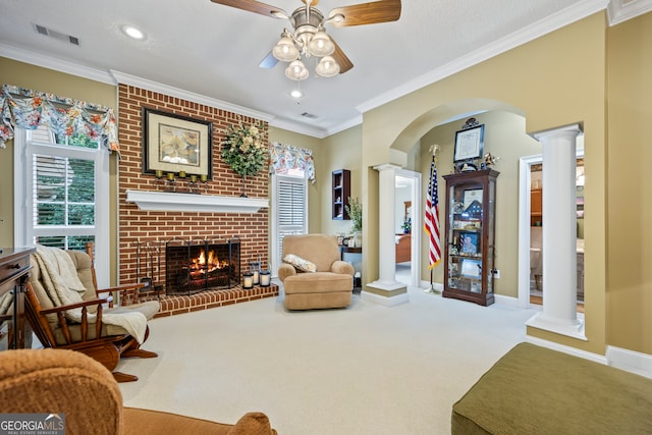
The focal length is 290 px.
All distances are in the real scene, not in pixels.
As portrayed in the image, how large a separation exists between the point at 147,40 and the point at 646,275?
16.4 ft

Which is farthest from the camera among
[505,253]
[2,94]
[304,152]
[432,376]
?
[304,152]

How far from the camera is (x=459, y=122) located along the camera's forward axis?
467 centimetres

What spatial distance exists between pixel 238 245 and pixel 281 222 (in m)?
0.95

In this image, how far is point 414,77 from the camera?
355cm

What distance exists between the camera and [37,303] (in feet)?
6.29

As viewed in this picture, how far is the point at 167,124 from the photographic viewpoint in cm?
401

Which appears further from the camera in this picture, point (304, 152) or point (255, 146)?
point (304, 152)

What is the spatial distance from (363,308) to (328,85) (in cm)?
300

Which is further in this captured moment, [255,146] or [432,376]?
[255,146]

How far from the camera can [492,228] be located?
4.23 m

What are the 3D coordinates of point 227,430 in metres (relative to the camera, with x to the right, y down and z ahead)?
(-0.32, 0.70, 0.95)

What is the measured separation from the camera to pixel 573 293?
8.30 ft

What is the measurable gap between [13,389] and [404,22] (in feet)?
10.5

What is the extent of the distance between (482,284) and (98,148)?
17.8 ft

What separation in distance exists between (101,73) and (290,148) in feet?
9.23

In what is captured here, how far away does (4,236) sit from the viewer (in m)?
3.03

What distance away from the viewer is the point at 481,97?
3.03 meters

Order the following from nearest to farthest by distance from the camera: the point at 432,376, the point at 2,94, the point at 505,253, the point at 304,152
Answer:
1. the point at 432,376
2. the point at 2,94
3. the point at 505,253
4. the point at 304,152

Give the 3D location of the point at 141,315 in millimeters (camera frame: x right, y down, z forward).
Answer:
(-1443, 763, 2238)

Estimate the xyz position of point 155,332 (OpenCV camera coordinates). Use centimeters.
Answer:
(-178, 120, 298)

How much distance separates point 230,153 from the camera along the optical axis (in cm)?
450

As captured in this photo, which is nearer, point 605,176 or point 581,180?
point 605,176
